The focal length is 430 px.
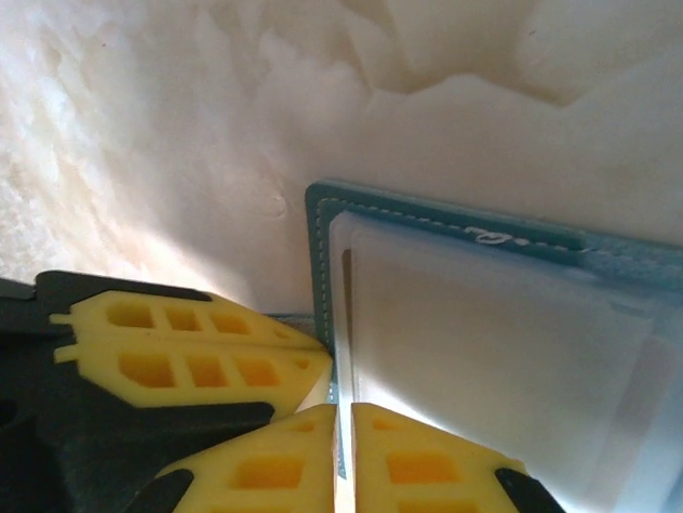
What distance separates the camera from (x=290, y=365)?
10.1 centimetres

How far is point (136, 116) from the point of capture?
0.14 metres

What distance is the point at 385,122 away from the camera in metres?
0.08

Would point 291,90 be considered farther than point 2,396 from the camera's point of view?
Yes

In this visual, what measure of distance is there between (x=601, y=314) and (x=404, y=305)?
36mm

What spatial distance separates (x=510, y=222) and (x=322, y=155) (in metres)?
0.04

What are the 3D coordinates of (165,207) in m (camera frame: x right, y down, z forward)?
(-0.061, -0.017, 0.147)

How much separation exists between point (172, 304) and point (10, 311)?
0.03m

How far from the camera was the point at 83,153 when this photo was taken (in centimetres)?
16.9

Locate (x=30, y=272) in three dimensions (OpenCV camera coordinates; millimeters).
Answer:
(-223, 11, 302)

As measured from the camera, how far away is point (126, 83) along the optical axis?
0.13 meters

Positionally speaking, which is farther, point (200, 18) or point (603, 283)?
point (200, 18)

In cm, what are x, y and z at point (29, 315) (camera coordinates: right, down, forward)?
(-5.9, 1.1, 7.9)

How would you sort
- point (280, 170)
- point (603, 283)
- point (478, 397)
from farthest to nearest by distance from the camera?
point (280, 170), point (478, 397), point (603, 283)

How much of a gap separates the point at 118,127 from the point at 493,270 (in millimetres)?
133

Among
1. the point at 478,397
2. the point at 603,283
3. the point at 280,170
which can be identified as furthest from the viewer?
the point at 280,170

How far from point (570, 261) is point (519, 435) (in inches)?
1.45

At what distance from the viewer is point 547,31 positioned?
61 millimetres

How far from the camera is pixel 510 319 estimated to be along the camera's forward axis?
0.07 meters

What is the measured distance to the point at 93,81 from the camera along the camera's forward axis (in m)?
0.14

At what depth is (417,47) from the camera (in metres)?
0.07

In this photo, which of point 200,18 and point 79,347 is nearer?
point 79,347

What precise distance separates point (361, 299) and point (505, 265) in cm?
3.4
